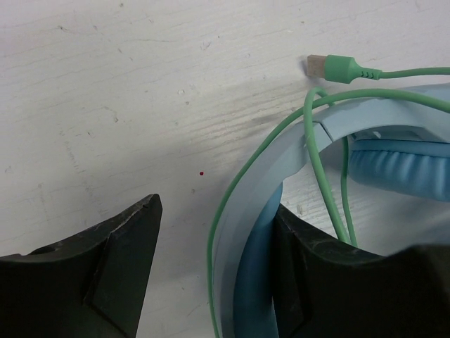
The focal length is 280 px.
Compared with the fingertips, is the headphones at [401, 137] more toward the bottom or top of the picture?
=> top
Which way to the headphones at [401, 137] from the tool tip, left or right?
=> right
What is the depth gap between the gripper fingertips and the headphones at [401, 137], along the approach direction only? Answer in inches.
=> 0.4 in
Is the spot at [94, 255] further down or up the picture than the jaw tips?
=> down
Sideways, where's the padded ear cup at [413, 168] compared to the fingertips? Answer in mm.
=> right by 91 mm
